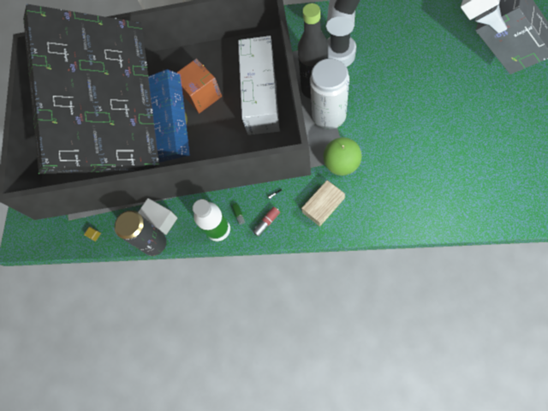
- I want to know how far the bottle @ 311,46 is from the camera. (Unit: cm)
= 84.2
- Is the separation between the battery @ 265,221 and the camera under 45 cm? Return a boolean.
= false
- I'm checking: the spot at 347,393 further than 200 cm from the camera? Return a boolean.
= false
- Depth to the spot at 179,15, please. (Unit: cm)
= 99.1
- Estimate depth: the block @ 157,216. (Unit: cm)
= 89.0
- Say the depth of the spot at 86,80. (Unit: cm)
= 81.7
